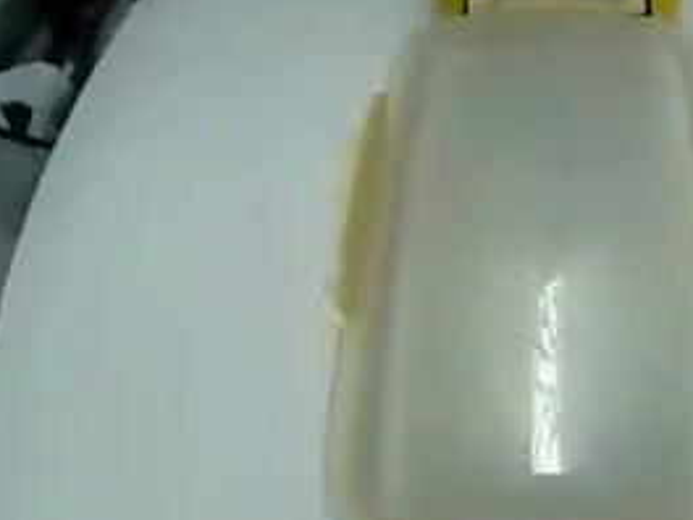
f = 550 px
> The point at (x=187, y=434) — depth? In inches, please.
6.4
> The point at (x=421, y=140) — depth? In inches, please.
6.2
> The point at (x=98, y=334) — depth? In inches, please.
7.6
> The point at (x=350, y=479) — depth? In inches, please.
5.0
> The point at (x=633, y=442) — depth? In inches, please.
4.1
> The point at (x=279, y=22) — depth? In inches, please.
9.3
